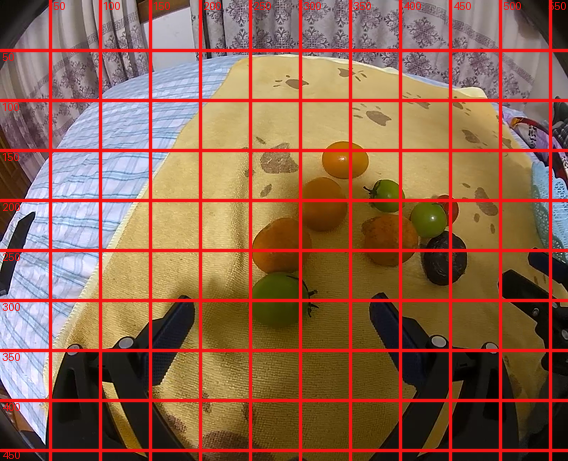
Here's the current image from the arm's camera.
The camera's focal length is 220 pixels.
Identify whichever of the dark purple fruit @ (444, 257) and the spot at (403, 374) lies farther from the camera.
The dark purple fruit @ (444, 257)
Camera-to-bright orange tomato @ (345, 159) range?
17.6 centimeters
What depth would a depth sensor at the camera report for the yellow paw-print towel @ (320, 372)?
10.5 centimeters
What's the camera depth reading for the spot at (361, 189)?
18.5 centimeters
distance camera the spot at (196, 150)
20.8 centimeters
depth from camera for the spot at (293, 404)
9.1 centimeters
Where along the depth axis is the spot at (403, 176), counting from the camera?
19.4 centimeters
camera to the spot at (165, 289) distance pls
13.3 centimeters
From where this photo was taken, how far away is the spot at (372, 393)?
9.5 centimeters
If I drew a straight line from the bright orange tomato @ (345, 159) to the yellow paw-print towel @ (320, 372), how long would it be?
16.4 centimeters
